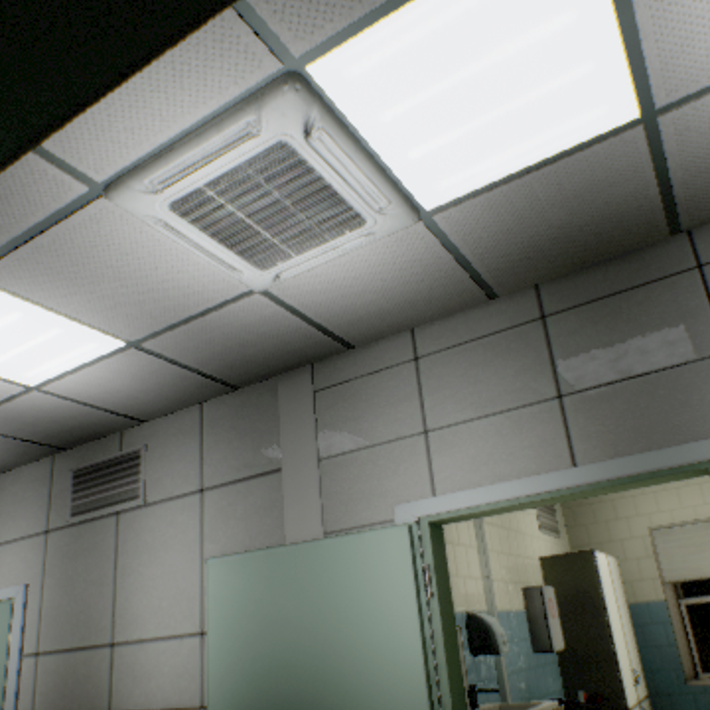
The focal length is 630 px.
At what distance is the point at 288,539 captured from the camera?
4.02 m

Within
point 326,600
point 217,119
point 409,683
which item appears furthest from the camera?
point 326,600

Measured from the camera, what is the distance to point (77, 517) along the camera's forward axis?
17.2ft

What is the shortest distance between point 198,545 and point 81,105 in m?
4.11

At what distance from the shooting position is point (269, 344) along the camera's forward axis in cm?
408

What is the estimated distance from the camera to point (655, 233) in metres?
3.33

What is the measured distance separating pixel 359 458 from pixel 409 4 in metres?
2.57

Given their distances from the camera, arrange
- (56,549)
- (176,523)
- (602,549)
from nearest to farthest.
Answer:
(176,523)
(56,549)
(602,549)

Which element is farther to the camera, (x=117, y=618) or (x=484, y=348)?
(x=117, y=618)

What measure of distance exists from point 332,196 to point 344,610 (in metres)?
2.26

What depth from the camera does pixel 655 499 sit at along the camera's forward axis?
7.46 metres

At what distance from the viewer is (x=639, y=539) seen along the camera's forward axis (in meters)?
7.40

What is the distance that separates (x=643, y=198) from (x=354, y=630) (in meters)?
2.70

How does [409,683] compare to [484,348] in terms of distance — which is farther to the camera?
[484,348]

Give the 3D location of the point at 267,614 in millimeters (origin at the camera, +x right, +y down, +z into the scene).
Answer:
(-533, 1584, 3709)

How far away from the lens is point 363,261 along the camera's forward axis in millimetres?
3332

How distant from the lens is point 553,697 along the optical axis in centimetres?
565

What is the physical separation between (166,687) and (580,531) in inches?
217

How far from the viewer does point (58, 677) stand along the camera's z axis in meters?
4.78

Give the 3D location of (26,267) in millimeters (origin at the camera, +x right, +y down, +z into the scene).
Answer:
(-1591, -411, 3131)

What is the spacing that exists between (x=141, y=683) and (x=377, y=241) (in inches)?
138

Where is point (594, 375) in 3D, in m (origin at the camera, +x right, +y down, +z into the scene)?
(1.28, 0.12, 3.35)

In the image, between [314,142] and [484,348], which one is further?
[484,348]
